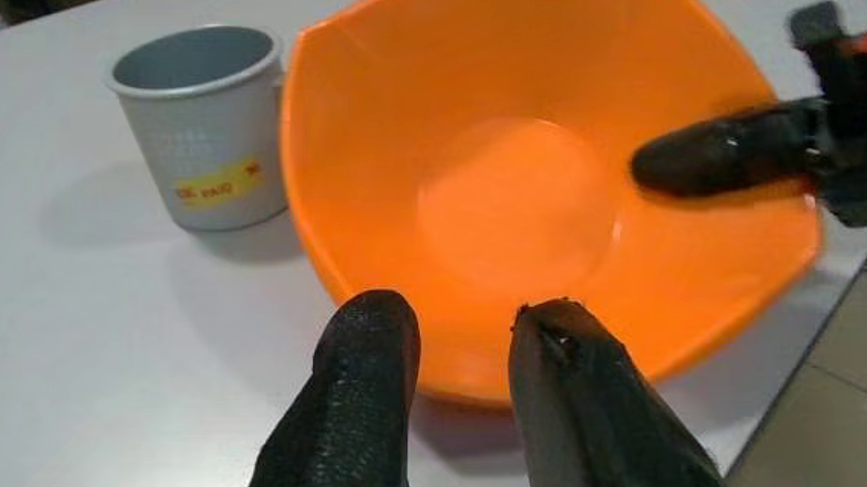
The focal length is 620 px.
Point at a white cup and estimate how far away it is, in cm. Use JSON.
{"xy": [196, 90], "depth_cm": 26.3}
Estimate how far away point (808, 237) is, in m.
0.215
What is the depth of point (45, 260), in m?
0.333
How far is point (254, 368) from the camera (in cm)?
26.9
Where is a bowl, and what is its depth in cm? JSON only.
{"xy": [470, 109], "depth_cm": 28.9}
